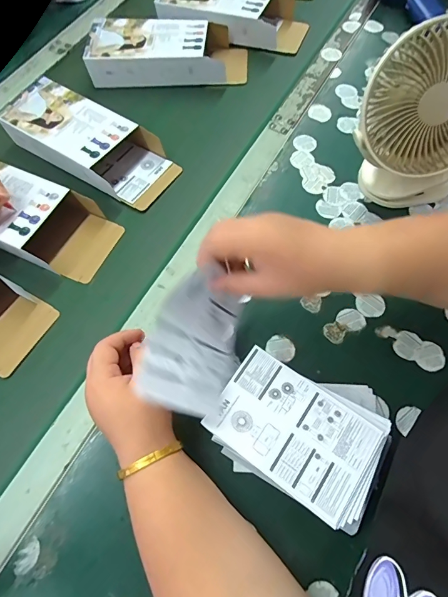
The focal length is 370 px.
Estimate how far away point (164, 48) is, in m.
0.572
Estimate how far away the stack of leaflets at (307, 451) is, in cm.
36.3
